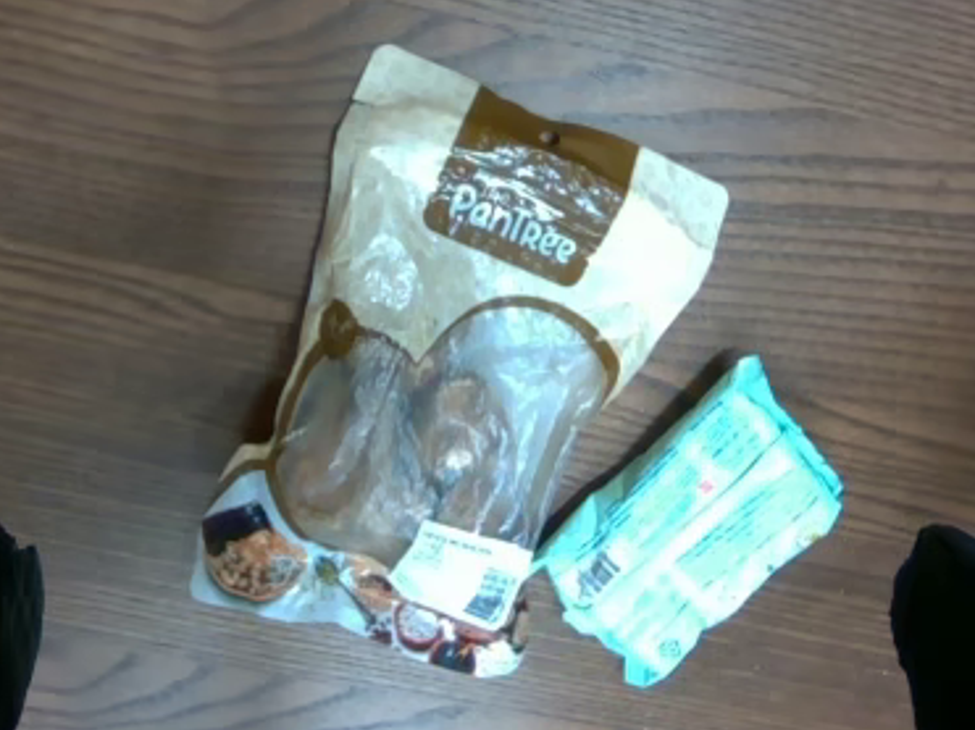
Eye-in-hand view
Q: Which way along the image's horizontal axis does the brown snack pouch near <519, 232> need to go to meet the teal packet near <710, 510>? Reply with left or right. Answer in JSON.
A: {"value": "right"}
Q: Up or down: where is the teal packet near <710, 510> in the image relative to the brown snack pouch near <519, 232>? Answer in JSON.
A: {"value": "down"}
